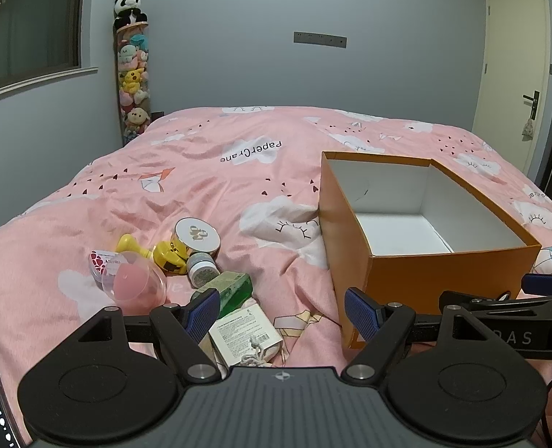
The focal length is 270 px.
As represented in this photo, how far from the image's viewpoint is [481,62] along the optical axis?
1.71m

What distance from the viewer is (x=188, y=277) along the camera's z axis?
0.36 metres

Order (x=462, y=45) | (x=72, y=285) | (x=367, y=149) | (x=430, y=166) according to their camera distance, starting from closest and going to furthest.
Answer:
1. (x=72, y=285)
2. (x=430, y=166)
3. (x=367, y=149)
4. (x=462, y=45)

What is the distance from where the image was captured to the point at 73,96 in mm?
1213

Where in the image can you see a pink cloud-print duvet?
[215,175]

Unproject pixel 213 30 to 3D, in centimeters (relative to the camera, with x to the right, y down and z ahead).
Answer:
(-49.1, -150.8, 167.4)

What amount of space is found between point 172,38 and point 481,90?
2.85 meters

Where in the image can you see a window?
(34, 33)

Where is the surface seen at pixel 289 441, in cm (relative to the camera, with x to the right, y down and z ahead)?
(0.2, 4.1, 3.9)

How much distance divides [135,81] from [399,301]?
220.8cm

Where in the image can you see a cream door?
[513, 77]

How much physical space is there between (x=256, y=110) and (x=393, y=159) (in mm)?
1007

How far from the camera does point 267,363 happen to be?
0.861 feet

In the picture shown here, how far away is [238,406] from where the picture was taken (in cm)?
4.8

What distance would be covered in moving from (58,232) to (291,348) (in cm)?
32.2

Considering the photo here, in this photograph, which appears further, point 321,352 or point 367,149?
point 367,149

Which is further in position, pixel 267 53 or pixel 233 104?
pixel 233 104

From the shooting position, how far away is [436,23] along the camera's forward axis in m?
1.57

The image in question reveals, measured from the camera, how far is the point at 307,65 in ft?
6.16

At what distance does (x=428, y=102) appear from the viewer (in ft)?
6.60
